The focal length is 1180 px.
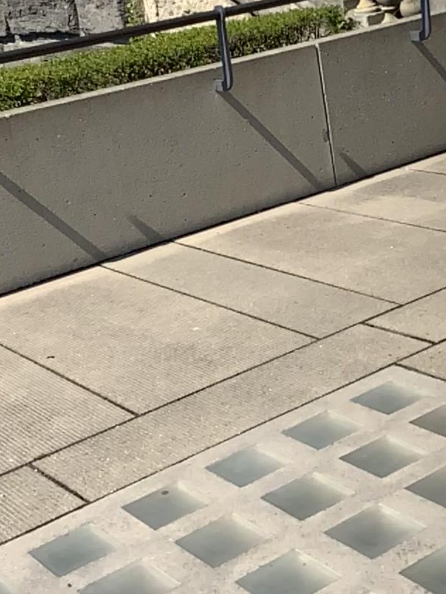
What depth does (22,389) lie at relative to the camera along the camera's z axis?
4135 mm

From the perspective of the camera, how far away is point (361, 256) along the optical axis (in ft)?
16.2

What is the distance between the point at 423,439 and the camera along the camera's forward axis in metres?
3.24

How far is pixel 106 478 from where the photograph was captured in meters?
3.36

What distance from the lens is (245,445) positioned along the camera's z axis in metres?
3.40

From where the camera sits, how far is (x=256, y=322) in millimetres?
4380
